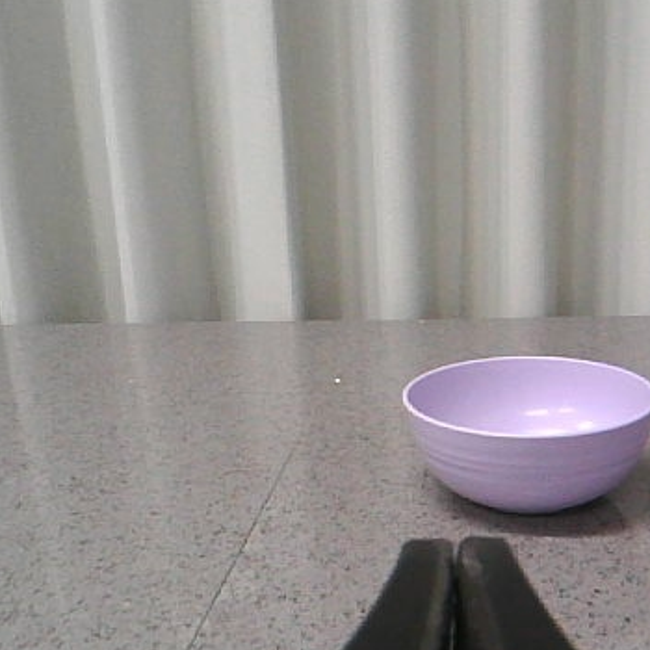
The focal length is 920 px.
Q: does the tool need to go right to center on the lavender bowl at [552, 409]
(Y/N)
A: Y
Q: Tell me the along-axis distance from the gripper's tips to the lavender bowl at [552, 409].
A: 394 millimetres
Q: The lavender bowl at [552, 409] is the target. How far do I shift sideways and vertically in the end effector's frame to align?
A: right: 60 millimetres, down: 140 millimetres
